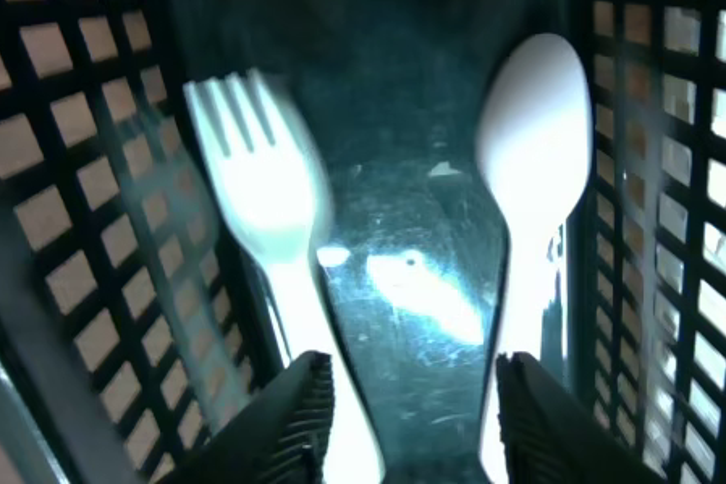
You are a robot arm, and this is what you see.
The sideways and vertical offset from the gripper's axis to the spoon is 3.3 cm to the right and 3.1 cm up.
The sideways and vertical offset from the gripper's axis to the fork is 3.7 cm to the left and 2.3 cm up.
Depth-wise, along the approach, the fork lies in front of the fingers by 5.3 cm.
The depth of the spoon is 13.2 cm.
